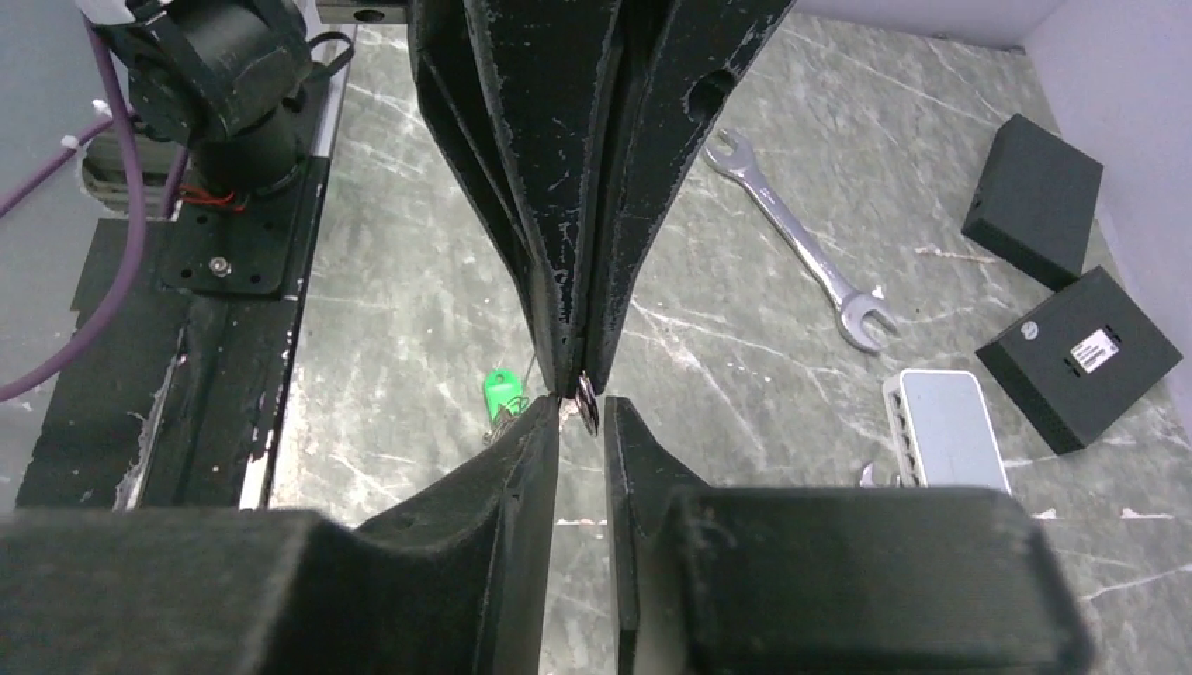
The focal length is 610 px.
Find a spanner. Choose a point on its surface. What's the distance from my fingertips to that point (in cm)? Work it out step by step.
Where the fingertips would meet: pixel (583, 411), depth ~ 14.9 cm
Spanner: pixel (734, 165), depth ~ 51.7 cm
Forward = object depth - fingertip depth = 51.7 - 14.9 = 36.8 cm
Right of the fingertips ~ 11.4 cm
Down from the fingertips ~ -16.2 cm
Distance = sqrt(forward**2 + right**2 + down**2) = sqrt(36.8**2 + 11.4**2 + (-16.2)**2) = 41.8 cm
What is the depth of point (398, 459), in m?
0.371
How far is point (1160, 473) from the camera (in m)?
0.488
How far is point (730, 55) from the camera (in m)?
0.090
